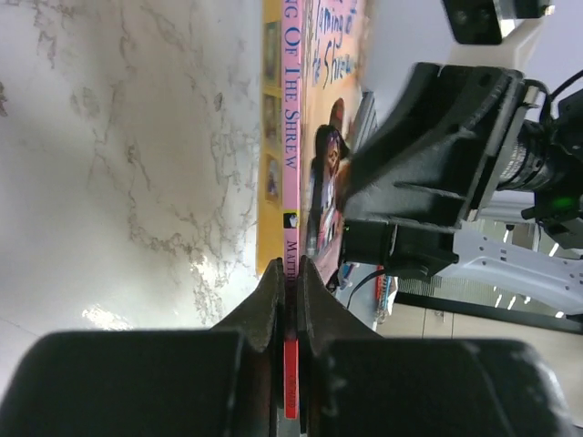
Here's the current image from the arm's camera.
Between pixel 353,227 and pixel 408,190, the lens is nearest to pixel 408,190.
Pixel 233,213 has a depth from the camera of 10 inches.
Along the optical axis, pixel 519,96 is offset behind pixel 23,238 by 3 inches.
